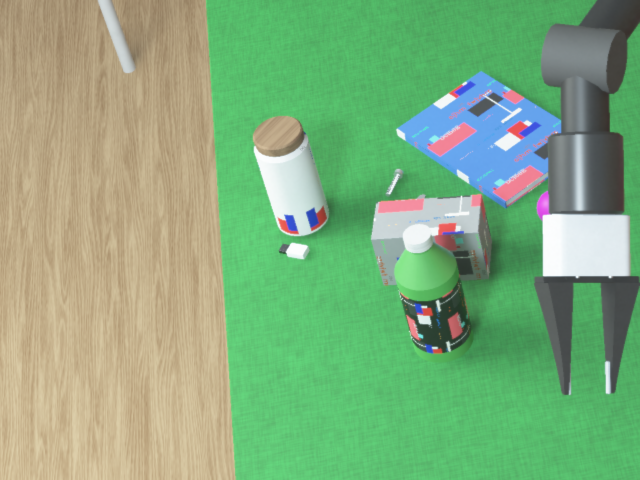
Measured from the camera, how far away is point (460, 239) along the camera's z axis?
2179 mm

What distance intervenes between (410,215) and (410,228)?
0.146m

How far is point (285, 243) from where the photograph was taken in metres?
2.333

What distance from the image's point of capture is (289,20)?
264.8 centimetres

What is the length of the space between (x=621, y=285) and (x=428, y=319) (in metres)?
0.345

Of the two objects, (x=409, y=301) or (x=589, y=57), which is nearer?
(x=589, y=57)

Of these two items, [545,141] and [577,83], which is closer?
[577,83]

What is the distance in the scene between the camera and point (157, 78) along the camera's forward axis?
13.741 feet

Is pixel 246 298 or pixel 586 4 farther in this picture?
pixel 586 4

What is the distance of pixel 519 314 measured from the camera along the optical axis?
2.170m

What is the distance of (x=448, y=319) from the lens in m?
2.101

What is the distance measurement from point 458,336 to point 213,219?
5.724ft

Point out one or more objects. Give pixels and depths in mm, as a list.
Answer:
- bottle [432, 297]: 2073 mm
- box [447, 226]: 2184 mm

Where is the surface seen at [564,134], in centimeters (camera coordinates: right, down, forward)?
(22.1, -9.6, 177.6)

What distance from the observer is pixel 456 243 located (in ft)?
7.165

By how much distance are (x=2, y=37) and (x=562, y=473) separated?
2.696m

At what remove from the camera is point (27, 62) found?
4.331 m

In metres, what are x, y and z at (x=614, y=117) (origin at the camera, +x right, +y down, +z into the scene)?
(0.356, -0.148, 2.368)
